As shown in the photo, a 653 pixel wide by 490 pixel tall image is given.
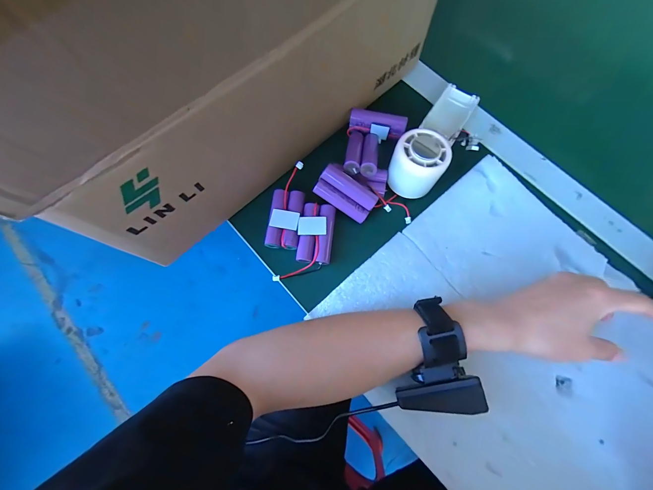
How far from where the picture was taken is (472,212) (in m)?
0.317

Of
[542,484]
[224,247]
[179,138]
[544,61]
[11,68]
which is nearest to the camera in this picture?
[11,68]

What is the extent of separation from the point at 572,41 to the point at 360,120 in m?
0.721

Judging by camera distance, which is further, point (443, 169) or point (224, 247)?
point (224, 247)

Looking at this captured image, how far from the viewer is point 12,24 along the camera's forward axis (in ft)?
0.313

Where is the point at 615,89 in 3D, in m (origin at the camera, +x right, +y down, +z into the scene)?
(0.657, -0.354, 0.643)

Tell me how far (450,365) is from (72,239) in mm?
1266

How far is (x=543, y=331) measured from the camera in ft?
0.726

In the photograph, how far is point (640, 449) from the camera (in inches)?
9.93

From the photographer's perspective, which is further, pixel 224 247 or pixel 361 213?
pixel 224 247

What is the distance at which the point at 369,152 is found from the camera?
1.062 feet

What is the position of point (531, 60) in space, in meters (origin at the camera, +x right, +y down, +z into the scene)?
(0.534, -0.483, 0.737)

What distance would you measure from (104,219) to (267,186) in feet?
0.548

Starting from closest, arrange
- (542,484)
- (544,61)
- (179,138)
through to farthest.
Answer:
1. (179,138)
2. (542,484)
3. (544,61)

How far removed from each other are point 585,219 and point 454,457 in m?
0.294

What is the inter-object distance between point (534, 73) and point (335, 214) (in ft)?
2.624

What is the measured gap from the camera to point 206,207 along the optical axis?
270 mm

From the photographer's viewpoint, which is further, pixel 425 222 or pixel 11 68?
pixel 425 222

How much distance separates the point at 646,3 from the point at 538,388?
809 mm

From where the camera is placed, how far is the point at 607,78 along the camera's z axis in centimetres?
64.7

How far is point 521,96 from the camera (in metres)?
0.788

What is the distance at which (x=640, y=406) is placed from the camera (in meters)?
0.267

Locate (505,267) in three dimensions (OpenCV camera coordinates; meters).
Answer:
(0.190, 0.023, 0.299)
